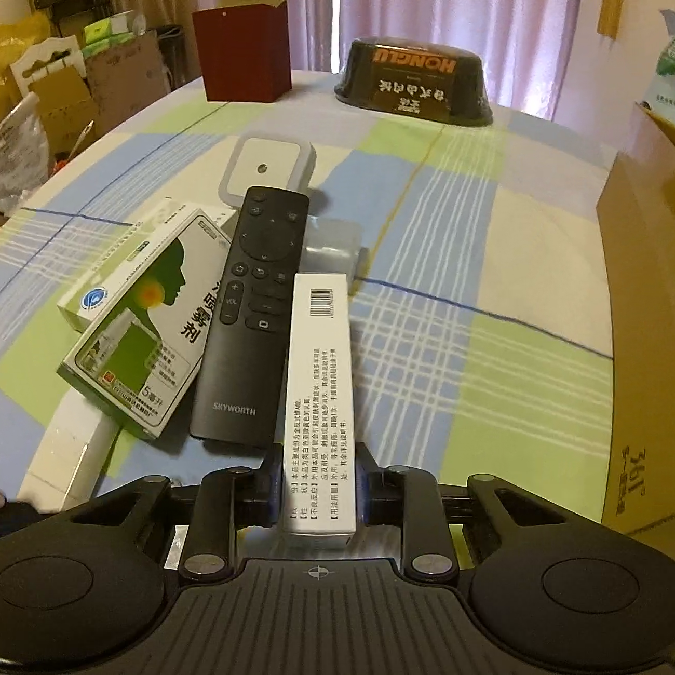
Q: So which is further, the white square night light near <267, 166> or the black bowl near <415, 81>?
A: The black bowl.
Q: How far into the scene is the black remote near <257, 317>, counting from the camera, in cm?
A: 18.7 cm.
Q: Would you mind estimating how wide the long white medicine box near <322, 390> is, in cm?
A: 2.3 cm.
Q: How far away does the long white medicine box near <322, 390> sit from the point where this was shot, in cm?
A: 13.9 cm.
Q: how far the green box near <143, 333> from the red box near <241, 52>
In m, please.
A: 0.429 m.
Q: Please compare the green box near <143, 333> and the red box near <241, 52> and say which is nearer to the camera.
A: The green box.
